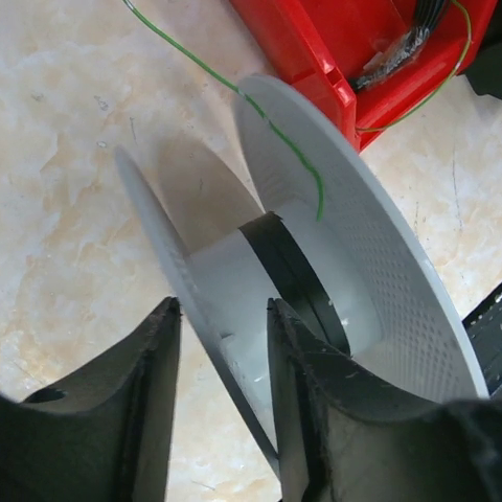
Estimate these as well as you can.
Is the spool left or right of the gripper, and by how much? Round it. right 2 inches
